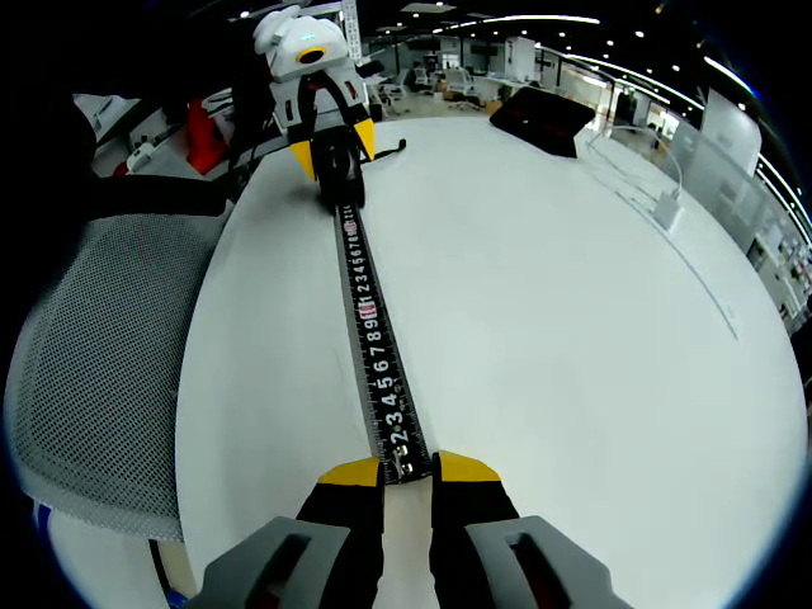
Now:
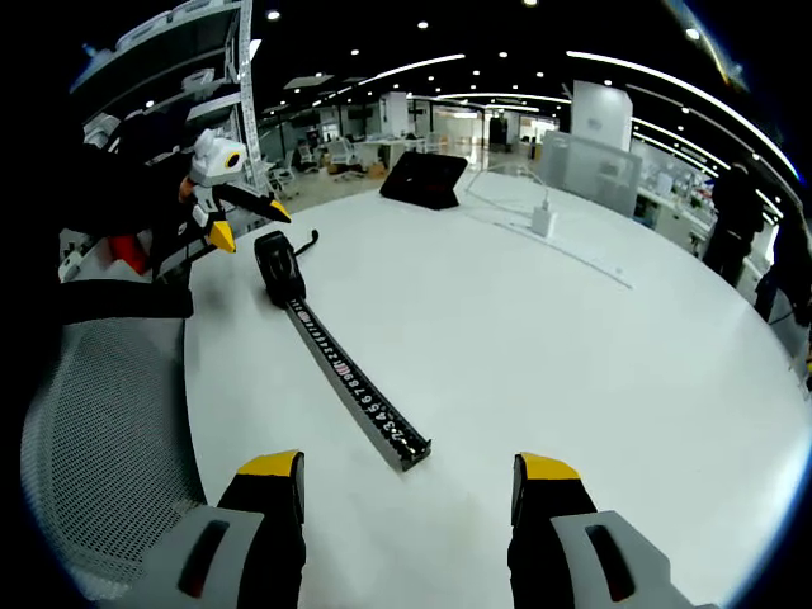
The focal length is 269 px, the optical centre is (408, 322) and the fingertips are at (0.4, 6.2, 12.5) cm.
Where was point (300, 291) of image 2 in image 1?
[356, 196]
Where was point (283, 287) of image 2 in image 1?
[337, 188]
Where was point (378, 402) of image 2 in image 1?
[394, 377]
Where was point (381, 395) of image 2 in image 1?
[401, 367]
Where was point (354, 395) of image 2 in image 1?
[367, 355]
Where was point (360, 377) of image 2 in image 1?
[386, 329]
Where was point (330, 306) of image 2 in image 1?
[391, 222]
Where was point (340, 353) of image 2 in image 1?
[374, 286]
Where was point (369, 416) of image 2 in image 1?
[373, 395]
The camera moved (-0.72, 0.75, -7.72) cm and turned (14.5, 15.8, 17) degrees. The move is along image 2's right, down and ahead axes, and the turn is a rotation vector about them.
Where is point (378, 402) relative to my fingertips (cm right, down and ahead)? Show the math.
In image 1: (394, 377)
Lens distortion: small
With the camera's turn undone = (394, 377) rotated by (-14.5, -15.8, -17) degrees = (343, 472)
Parallax in y = 472 − 402 = 70 px
Pixels from centre = 472 − 322 = 150 px
Depth = (focal length × move down − pixels from centre × move ahead) / parallax = (269 × 0.75 − 150 × (-7.72)) / 70 = (201.75 − (-1158)) / 70 = 1359.75 / 70 = 19.4 cm
Right of the camera ≈ -2.3 cm
Down from the camera ≈ 6.0 cm
From the fingertips = (right, down, depth) − fingertips = (-2.3, 6.0, 19.4) − (0.4, 6.2, 12.5) = (-2.7, -0.2, 6.9) cm
Between the fingers? no
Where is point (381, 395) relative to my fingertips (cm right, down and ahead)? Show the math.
In image 1: (401, 367)
Lens distortion: small
With the camera's turn undone = (401, 367) rotated by (-14.5, -15.8, -17) degrees = (348, 457)
Parallax in y = 457 − 395 = 62 px
Pixels from centre = 457 − 322 = 135 px
Depth = (focal length × move down − pixels from centre × move ahead) / parallax = (269 × 0.75 − 135 × (-7.72)) / 62 = (201.75 − (-1042.2)) / 62 = 1243.95 / 62 = 20.1 cm
Right of the camera ≈ -2.1 cm
Down from the camera ≈ 5.6 cm
From the fingertips = (right, down, depth) − fingertips = (-2.1, 5.6, 20.1) − (0.4, 6.2, 12.5) = (-2.5, -0.6, 7.6) cm
Between the fingers? no
